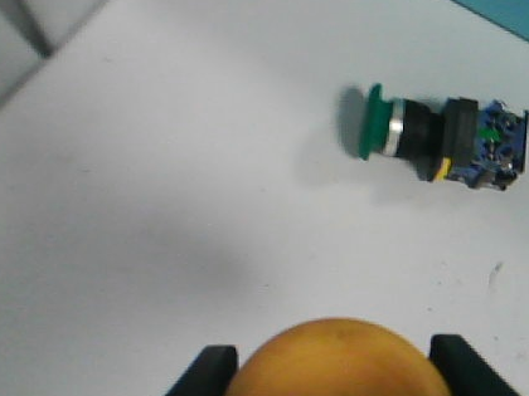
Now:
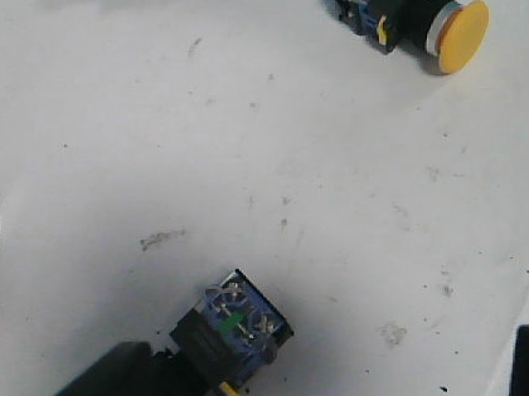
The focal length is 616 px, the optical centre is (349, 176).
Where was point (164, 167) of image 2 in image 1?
out of view
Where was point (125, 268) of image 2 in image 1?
out of view
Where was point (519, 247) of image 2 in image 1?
out of view
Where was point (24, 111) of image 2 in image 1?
[287, 326]
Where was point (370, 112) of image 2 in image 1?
out of view
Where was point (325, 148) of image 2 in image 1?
out of view
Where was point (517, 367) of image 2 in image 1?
on the gripper
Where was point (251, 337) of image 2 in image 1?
out of view
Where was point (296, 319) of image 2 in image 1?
out of view
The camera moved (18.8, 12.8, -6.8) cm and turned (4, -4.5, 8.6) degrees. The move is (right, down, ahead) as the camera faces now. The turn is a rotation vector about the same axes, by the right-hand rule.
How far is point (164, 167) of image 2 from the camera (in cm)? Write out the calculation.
Same point in image 1: out of view, so can't triangulate
Depth: about 32.4 cm
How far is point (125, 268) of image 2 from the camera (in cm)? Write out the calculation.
Same point in image 1: out of view, so can't triangulate
Depth: about 30.4 cm
